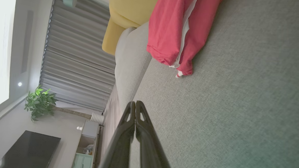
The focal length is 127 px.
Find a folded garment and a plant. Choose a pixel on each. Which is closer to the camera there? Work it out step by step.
Folded garment: pixel (175, 30), depth ≈ 18.6 cm
Plant: pixel (39, 102), depth ≈ 296.8 cm
Compare the depths: 18.6 < 296.8
Closer: folded garment
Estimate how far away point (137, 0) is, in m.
0.661
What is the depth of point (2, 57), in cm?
251.5
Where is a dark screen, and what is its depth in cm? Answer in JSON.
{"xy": [25, 154], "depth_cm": 212.9}
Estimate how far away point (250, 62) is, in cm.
12.1
